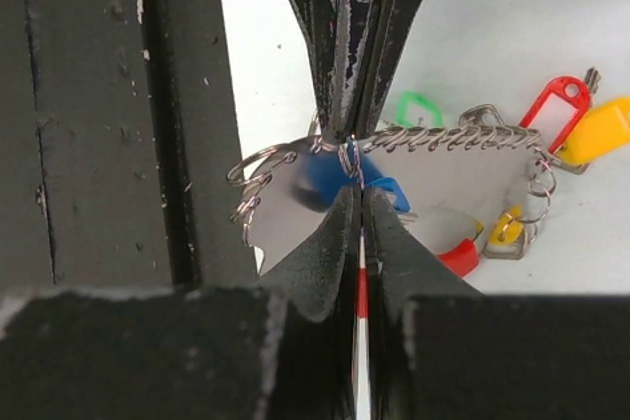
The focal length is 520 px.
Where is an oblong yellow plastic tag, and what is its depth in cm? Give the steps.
Location: (617, 122)
Endpoints: (590, 110), (610, 150)
Span in the image = sqrt((610 - 590)^2 + (150 - 110)^2) = 45 px
Actual span: about 2.2 cm
Depth = focal length * actual span / span in the image = 520 * 2.2 / 45 = 25.4 cm
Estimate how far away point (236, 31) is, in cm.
26.9
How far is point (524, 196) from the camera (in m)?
0.247
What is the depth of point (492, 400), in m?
0.030
